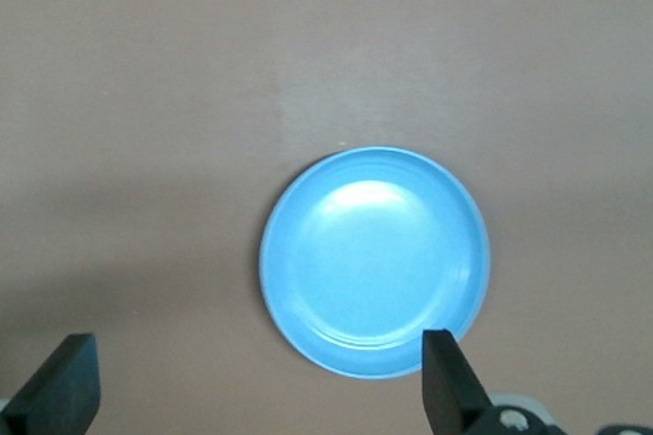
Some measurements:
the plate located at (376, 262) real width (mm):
202
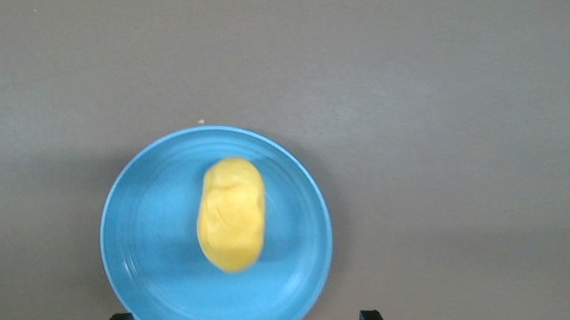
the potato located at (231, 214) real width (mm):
53
